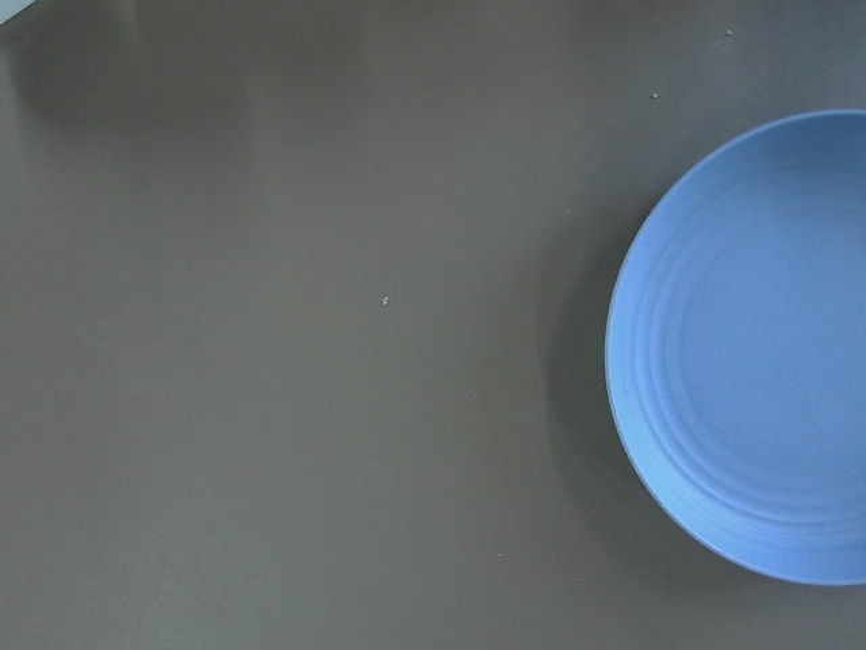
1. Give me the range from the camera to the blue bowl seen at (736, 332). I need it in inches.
12.7 in
